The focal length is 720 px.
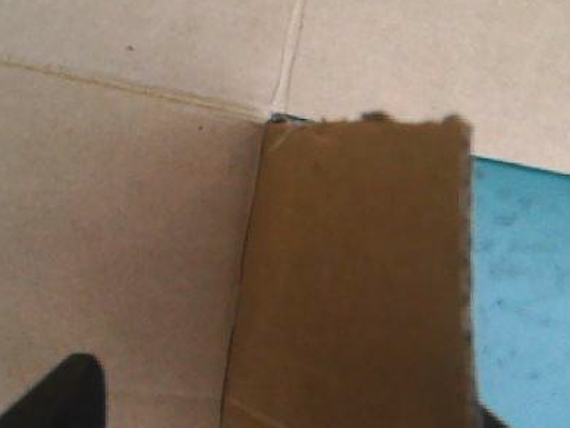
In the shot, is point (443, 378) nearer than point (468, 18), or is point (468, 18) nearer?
point (443, 378)

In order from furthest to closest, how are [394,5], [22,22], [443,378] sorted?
[394,5], [22,22], [443,378]

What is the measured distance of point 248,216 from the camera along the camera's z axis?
161 millimetres

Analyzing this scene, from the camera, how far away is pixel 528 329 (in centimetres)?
18.3

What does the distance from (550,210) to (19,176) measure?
0.126 meters

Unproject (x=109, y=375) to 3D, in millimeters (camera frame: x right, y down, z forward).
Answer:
(-26, 24, 106)

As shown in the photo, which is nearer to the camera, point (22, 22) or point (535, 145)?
point (22, 22)

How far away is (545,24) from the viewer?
181 mm

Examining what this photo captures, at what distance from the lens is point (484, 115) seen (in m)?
0.177

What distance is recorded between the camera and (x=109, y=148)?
15.1 cm

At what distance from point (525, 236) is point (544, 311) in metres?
0.019

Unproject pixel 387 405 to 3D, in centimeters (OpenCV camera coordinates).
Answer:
(1.5, 2.7, 10.4)

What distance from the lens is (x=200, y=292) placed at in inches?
6.23

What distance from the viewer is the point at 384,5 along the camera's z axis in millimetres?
168

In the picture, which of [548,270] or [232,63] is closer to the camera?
[232,63]

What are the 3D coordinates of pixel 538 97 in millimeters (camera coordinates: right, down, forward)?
(61, -28, 181)

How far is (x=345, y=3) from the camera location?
16.5 cm

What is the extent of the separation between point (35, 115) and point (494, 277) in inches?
4.45

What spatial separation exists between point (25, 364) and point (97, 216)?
0.034 metres

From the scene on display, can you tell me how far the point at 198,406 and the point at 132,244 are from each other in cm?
3.9

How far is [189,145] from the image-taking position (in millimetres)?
156

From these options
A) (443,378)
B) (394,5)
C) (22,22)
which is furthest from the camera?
(394,5)

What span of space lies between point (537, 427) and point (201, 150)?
109 millimetres
